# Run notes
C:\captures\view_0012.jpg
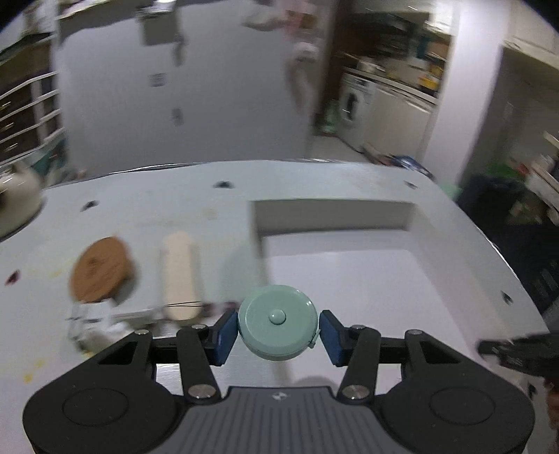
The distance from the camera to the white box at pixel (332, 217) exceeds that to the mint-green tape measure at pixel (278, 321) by 24 centimeters.
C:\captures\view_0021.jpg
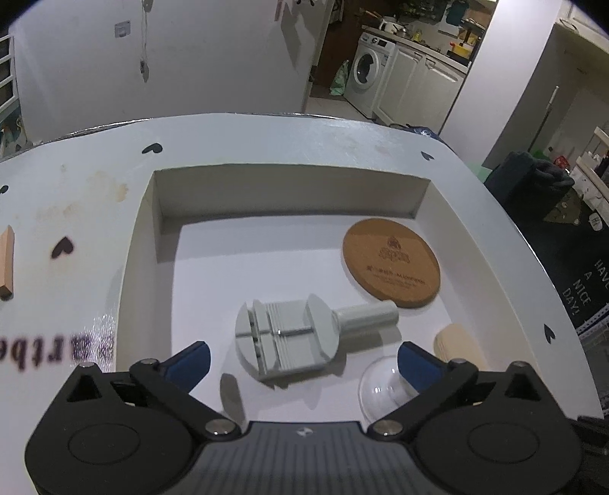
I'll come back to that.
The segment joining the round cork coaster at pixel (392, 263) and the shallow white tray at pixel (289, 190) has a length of 11 centimeters.
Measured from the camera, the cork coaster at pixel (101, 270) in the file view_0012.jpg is 26 centimeters away.
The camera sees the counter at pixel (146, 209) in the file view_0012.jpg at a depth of 39 centimeters.
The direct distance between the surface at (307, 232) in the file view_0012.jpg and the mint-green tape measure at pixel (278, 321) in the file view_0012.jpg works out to 25 centimeters.
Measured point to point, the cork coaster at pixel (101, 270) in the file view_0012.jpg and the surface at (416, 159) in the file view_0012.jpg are 213 centimeters apart.
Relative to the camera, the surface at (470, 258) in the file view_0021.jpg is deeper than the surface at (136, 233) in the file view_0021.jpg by 7 centimeters.
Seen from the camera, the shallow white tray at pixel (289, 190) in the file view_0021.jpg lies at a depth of 25 centimeters.
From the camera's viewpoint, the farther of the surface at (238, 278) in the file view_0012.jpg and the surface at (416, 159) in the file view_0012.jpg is the surface at (416, 159) in the file view_0012.jpg.
